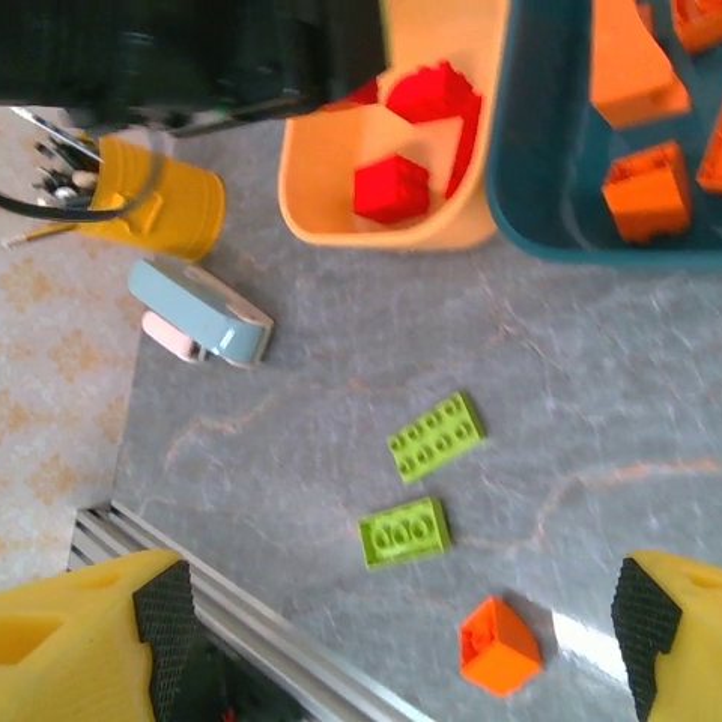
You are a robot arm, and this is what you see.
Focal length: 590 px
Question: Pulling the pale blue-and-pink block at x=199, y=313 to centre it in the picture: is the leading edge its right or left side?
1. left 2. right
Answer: 2

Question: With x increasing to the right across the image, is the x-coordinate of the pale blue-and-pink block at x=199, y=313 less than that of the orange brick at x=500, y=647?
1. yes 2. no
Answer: 1

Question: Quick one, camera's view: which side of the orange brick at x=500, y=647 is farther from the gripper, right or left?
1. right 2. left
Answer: 1

